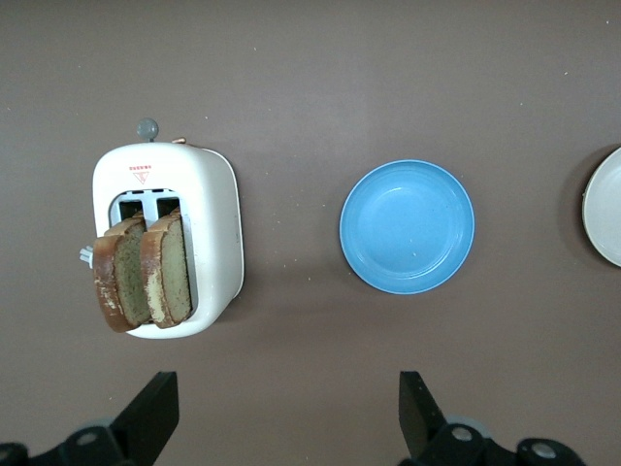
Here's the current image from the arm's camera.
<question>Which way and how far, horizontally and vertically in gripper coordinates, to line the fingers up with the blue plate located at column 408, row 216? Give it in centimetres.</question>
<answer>15 to the right, 6 up</answer>
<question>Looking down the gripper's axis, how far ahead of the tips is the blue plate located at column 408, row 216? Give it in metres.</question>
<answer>0.40</answer>
